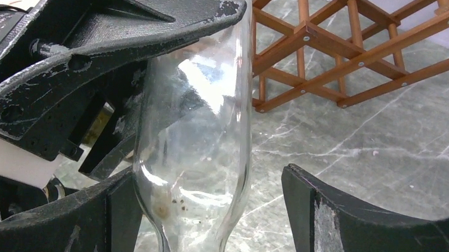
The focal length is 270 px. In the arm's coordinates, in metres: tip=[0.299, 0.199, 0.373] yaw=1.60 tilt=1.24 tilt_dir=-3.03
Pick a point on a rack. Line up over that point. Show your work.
Rack: pixel (354, 42)
Spot straight below the gripper: (215, 167)
Error right in the image ≈ 0.146 m
Error up in the image ≈ 0.222 m
Image right, in the arm's axes = (cos(yaw), sin(yaw)) = (cos(1.60), sin(1.60)) = (-0.029, 1.000)
Image up, in the arm's axes = (-sin(yaw), cos(yaw)) = (-1.000, -0.029)
Move = error right × image right + error up × image up = 0.146 × (-0.029, 1.000) + 0.222 × (-1.000, -0.029) = (-0.226, 0.140) m
Target = tip + move = (0.299, 0.199) + (-0.226, 0.140) = (0.073, 0.339) m
Distance to move = √((-0.226)² + 0.140²) = 0.266 m
Lined up already (within 0.02 m)? 0.266 ≥ 0.02, so no
